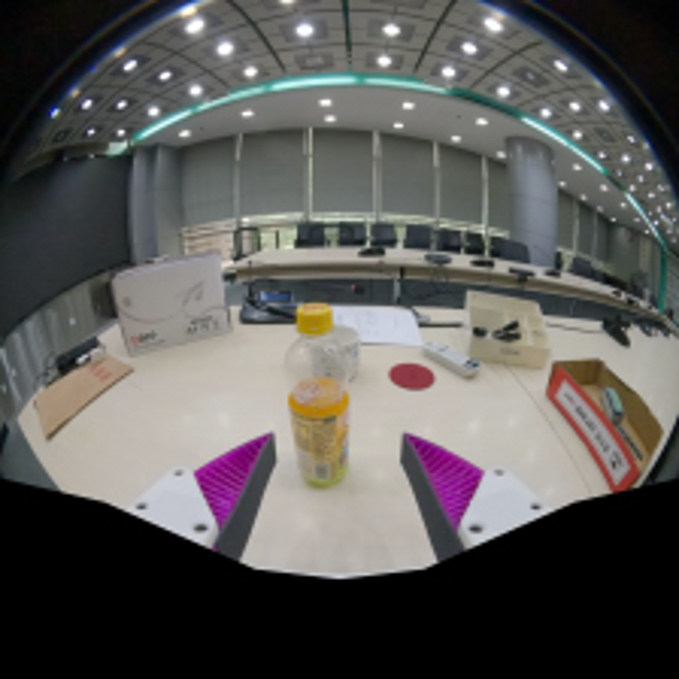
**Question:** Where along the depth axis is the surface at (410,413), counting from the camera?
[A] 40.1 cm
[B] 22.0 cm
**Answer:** A

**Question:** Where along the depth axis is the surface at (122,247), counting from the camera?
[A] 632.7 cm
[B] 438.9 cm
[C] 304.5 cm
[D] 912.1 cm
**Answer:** C

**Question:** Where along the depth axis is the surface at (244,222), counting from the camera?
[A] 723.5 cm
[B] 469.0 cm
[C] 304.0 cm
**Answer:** B

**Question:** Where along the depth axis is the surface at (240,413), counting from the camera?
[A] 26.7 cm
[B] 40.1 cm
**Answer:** B

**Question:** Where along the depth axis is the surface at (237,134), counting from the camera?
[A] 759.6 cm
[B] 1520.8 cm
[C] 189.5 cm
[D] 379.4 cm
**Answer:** D

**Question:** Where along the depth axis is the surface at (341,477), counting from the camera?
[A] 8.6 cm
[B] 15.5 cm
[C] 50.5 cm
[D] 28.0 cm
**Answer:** D

